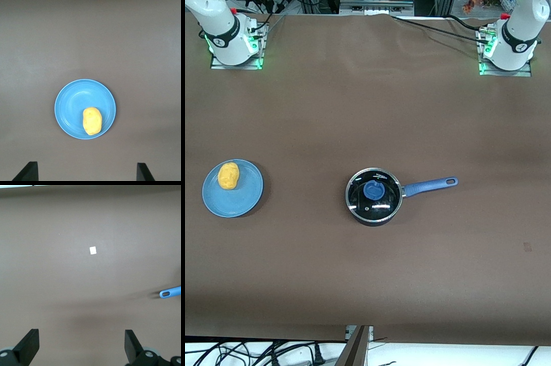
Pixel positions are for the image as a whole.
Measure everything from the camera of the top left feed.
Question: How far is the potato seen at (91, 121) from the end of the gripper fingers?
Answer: About 360 millimetres

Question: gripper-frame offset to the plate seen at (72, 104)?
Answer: Left: 77 millimetres / up: 15 millimetres / forward: 403 millimetres

